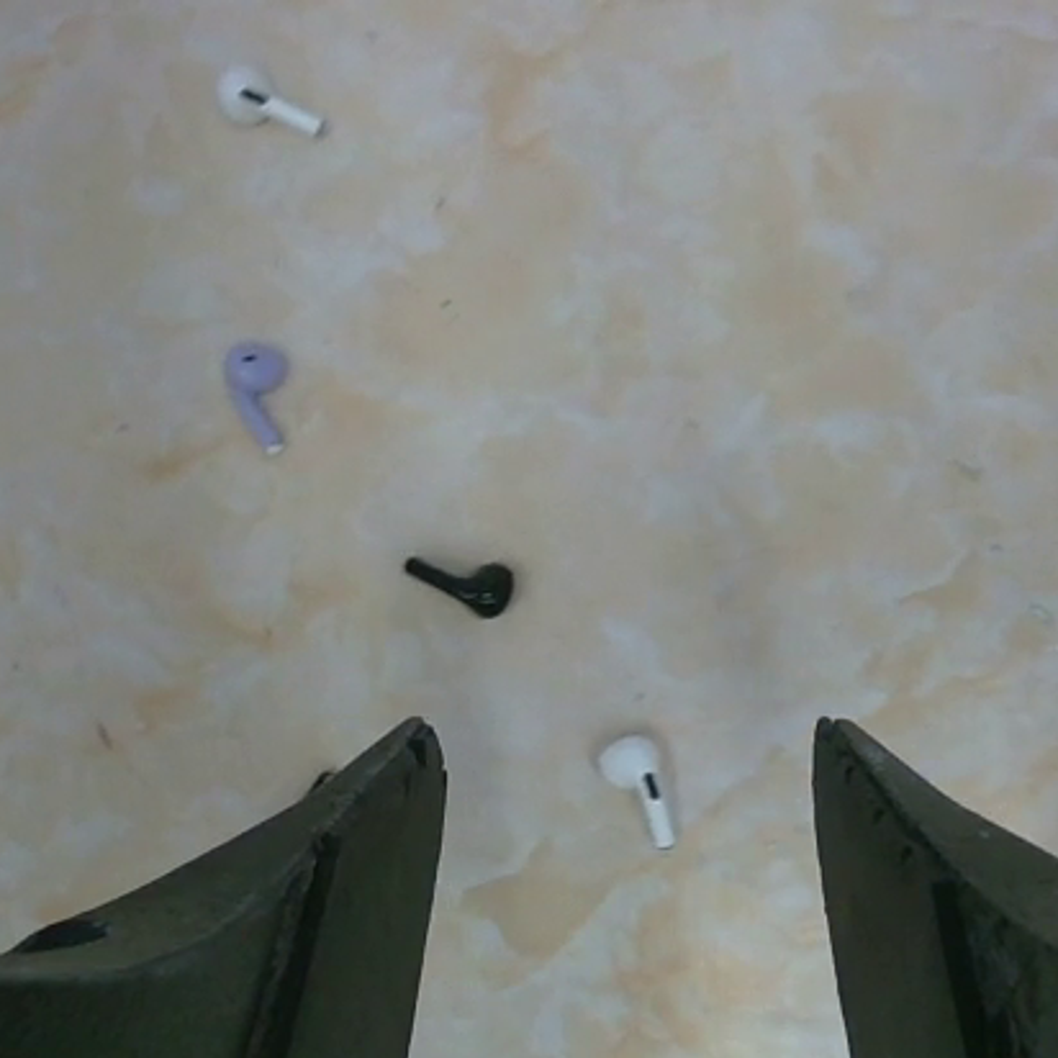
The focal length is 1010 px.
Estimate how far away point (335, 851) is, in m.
0.096
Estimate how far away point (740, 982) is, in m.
0.280
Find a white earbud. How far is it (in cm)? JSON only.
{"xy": [630, 763], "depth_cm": 27.9}
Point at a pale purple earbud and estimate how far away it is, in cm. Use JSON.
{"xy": [255, 365], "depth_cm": 29.6}
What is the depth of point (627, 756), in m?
0.279
